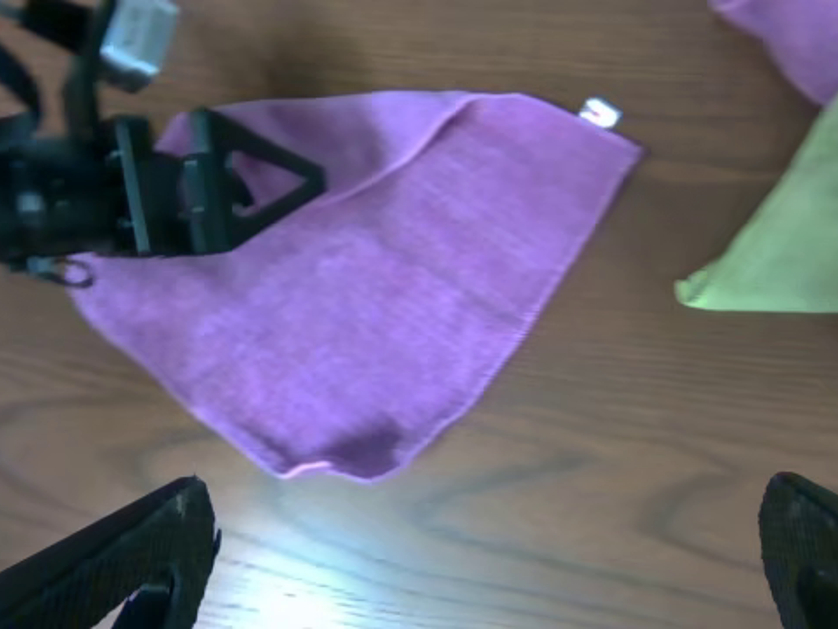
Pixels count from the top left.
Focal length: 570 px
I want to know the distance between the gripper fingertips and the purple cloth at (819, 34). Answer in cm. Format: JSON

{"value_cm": 40.4}

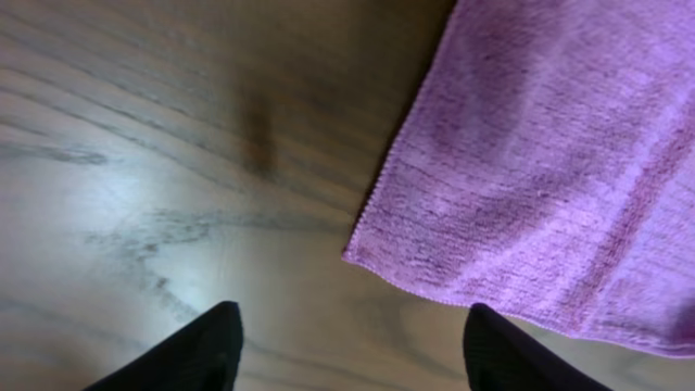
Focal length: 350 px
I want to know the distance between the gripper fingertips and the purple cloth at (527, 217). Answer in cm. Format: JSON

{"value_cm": 11.7}

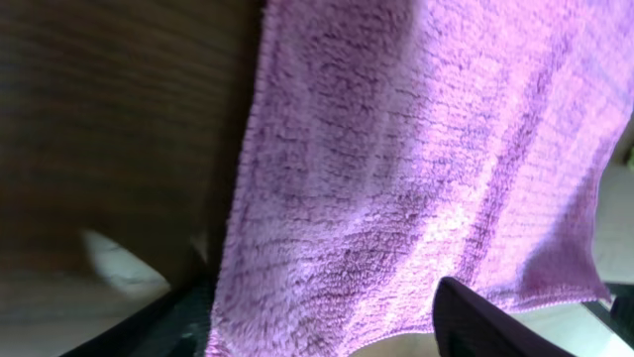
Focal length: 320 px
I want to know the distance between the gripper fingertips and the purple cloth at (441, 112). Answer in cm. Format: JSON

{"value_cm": 7.9}

